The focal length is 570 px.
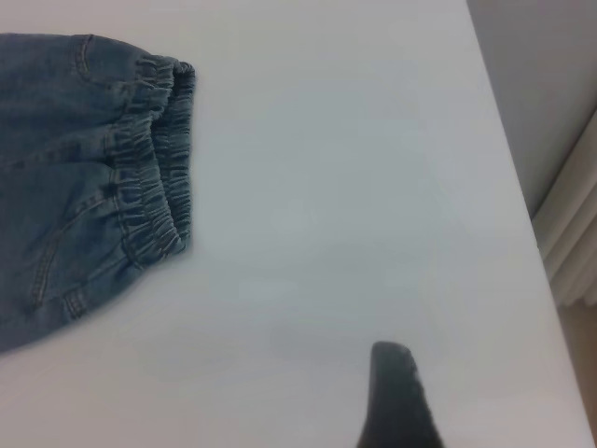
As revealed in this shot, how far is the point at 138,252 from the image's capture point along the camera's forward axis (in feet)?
1.552

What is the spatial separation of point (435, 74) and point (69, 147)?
372 mm

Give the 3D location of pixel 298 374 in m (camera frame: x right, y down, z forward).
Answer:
(0.004, 0.109, 0.425)

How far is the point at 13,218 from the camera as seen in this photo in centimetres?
49.9

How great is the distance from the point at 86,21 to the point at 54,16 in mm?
42

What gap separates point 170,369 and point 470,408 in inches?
8.74

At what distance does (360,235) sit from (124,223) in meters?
0.203

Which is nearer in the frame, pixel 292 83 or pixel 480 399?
pixel 480 399

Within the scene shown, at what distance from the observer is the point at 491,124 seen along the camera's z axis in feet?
1.812

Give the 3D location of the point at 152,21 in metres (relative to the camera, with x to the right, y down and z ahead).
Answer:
(-0.163, -0.240, 0.661)

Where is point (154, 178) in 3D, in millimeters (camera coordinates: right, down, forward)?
(-126, -45, 515)

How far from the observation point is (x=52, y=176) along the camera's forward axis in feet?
1.708

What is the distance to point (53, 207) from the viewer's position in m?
0.500

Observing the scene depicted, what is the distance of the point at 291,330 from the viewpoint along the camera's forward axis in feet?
1.456

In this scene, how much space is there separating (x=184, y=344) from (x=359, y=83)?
321 millimetres

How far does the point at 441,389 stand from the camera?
0.417 metres

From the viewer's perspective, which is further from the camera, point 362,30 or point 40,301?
point 362,30

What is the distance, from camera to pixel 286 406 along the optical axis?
413 millimetres

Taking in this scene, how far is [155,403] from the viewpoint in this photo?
41.7 centimetres

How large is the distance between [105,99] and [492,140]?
1.252 feet

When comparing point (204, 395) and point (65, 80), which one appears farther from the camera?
point (65, 80)
